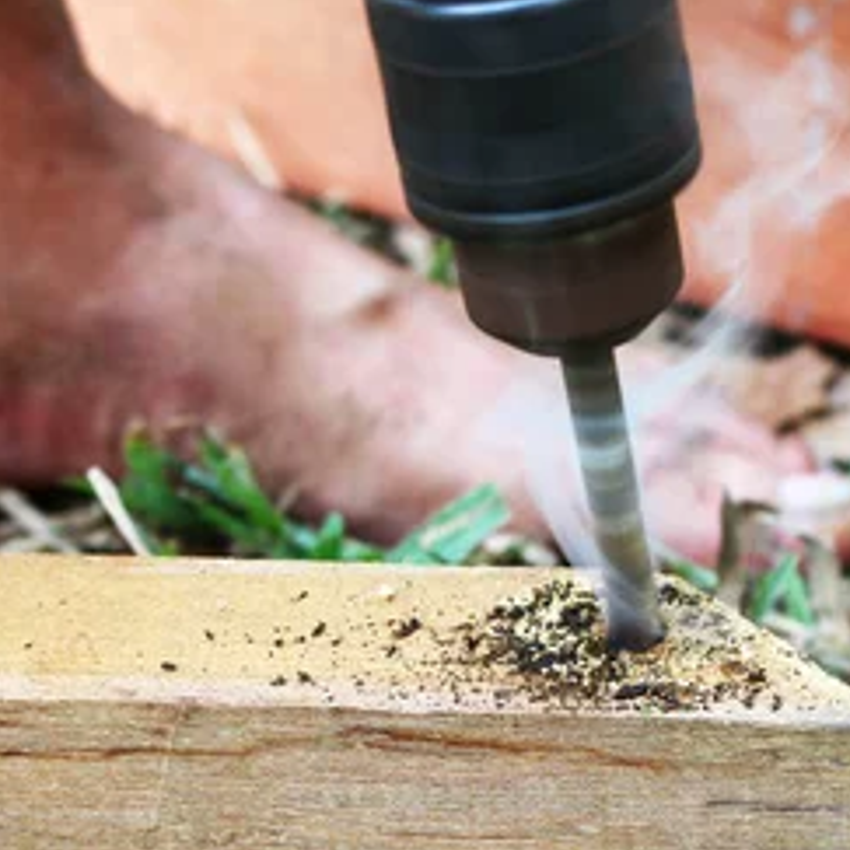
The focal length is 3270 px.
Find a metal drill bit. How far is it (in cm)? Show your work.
Pixel: (613, 501)
Endpoints: (585, 351), (641, 648)
Span in the image = √((641 - 585)² + (648 - 351)²) = 302 px
Actual span ≈ 4.1 cm
Depth = focal length · actual span / span in the image = 3270 · 4.1 / 302 = 44.4 cm
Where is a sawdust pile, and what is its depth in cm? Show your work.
Pixel: (610, 676)
Endpoints: (470, 634), (764, 669)
Span in the image = √((764 - 470)² + (669 - 634)²) = 296 px
Actual span ≈ 4.2 cm
Depth = focal length · actual span / span in the image = 3270 · 4.2 / 296 = 46.4 cm
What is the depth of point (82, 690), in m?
0.454
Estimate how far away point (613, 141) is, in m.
0.396
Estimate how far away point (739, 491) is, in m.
0.641
